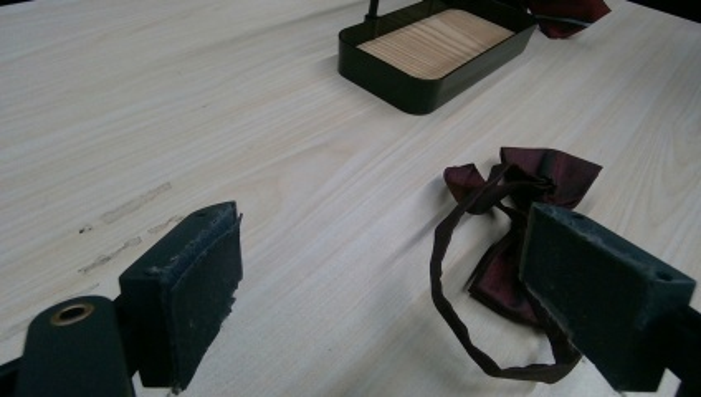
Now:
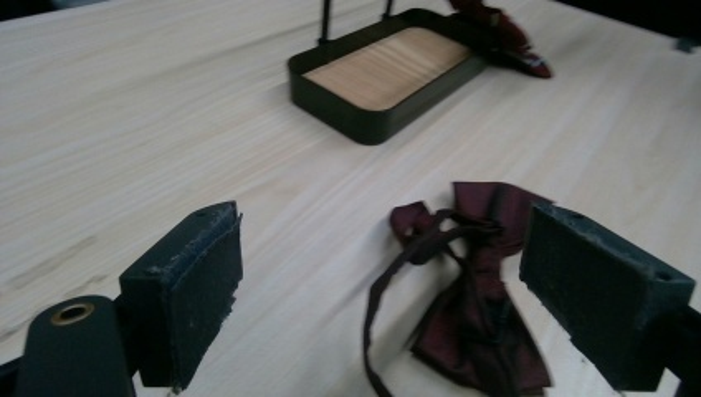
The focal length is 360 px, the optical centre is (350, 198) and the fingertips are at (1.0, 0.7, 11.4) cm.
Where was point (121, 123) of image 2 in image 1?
[183, 87]
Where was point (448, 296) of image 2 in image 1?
[503, 247]
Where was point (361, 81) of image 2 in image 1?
[408, 56]
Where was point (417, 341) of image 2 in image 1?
[474, 283]
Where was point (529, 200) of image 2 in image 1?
[578, 165]
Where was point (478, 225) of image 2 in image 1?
[533, 181]
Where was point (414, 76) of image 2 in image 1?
[456, 54]
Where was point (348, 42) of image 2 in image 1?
[391, 20]
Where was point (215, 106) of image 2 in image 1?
[270, 75]
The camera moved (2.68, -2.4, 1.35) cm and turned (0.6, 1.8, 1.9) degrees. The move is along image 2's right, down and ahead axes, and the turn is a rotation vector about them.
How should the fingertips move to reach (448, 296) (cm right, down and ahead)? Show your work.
In image 1: (503, 247)
Lens distortion: small
Without the rotation = (503, 247) rotated by (-0.6, -1.8, -1.9) degrees = (492, 245)
Parallax in y = 245 - 296 = -51 px
Pixels from centre = 245 - 198 = 47 px
Depth = (focal length · move down - pixels from centre · move ahead) / parallax = (360 · (-2.4) - 47 · 1.35) / (-51) = (-864 - 63.45) / (-51) = -927.45 / (-51) = 18.2 cm
Right of the camera = (x - centre x) · depth / focal length = (448 - 350) · 18.2 / 360 = 5.0 cm
Down from the camera = (y - centre y) · depth / focal length = (296 - 198) · 18.2 / 360 = 5.0 cm
From the fingertips = (right, down, depth) - fingertips = (5.0, 5.0, 18.2) - (1.0, 0.7, 11.4) = (4.0, 4.3, 6.8) cm
Between the fingers? no
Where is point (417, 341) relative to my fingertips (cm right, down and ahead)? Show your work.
In image 1: (474, 283)
Lens distortion: small
Without the rotation = (474, 283) rotated by (-0.6, -1.8, -1.9) degrees = (465, 282)
Parallax in y = 282 - 341 = -59 px
Pixels from centre = 282 - 198 = 84 px
Depth = (focal length · move down - pixels from centre · move ahead) / parallax = (360 · (-2.4) - 84 · 1.35) / (-59) = (-864 - 113.4) / (-59) = -977.4 / (-59) = 16.6 cm
Right of the camera = (x - centre x) · depth / focal length = (417 - 350) · 16.6 / 360 = 3.1 cm
Down from the camera = (y - centre y) · depth / focal length = (341 - 198) · 16.6 / 360 = 6.6 cm
From the fingertips = (right, down, depth) - fingertips = (3.1, 6.6, 16.6) - (1.0, 0.7, 11.4) = (2.1, 5.9, 5.2) cm
Between the fingers? no
